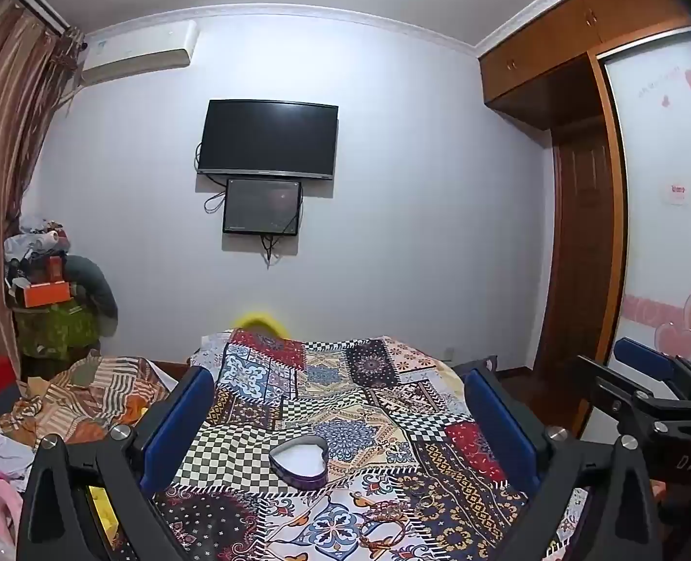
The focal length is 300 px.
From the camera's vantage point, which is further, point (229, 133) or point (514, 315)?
point (514, 315)

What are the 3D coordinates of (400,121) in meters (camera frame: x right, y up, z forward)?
(0.337, 0.965, 1.620)

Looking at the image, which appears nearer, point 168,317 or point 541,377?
point 168,317

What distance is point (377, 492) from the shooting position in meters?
0.338

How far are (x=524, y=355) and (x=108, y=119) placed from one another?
348.7cm

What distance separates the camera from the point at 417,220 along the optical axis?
172.5 cm

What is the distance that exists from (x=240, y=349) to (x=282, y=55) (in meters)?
1.676

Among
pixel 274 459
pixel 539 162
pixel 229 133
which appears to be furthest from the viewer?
pixel 539 162

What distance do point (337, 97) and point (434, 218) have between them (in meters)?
0.936

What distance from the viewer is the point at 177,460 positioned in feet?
0.246

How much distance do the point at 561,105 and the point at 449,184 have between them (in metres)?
1.071

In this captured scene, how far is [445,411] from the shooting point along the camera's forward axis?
2.346 feet

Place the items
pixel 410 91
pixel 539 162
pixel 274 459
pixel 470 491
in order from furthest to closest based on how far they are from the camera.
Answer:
pixel 539 162 → pixel 410 91 → pixel 274 459 → pixel 470 491

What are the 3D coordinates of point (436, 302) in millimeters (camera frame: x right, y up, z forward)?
(573, -137, 1826)

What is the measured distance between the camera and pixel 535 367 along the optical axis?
78.35 inches

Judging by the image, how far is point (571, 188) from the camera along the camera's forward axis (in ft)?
5.481

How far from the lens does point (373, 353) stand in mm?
999

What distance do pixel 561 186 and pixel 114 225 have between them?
3.056m

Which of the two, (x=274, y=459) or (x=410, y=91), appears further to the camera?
(x=410, y=91)

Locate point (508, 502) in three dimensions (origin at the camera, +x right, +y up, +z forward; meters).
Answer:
(0.237, -0.317, 0.293)

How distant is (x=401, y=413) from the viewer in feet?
2.043

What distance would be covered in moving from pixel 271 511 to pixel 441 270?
1.685 metres

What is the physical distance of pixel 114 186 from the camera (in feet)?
4.284
